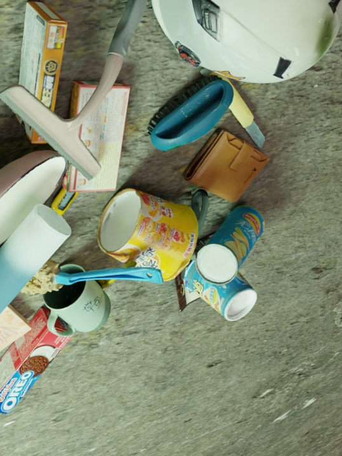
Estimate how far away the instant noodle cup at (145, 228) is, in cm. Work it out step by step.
Edges: (98, 225), (203, 225)
Real size across the line of sight ≈ 16.6 cm
Size in pixels = 203 - 98 = 105 px
Focal length ≈ 580 px
Distance = focal length * real size / size in pixels = 580 * 16.6 / 105 = 91.7 cm
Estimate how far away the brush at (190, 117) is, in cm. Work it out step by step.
Edges: (152, 144), (231, 85)
Real size across the line of sight ≈ 14.5 cm
Size in pixels = sqrt((231 - 152)^2 + (144 - 85)^2) = 99 px
Distance = focal length * real size / size in pixels = 580 * 14.5 / 99 = 84.9 cm
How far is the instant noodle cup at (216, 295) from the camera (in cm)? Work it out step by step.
Edges: (185, 268), (252, 308)
Real size across the line of sight ≈ 13.9 cm
Size in pixels = sqrt((252 - 185)^2 + (308 - 268)^2) = 78 px
Distance = focal length * real size / size in pixels = 580 * 13.9 / 78 = 103.4 cm
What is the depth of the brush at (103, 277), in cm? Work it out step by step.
Edges: (22, 288), (162, 275)
Real size across the line of sight ≈ 21.1 cm
Size in pixels = sqrt((162 - 22)^2 + (288 - 275)^2) = 141 px
Distance = focal length * real size / size in pixels = 580 * 21.1 / 141 = 86.8 cm
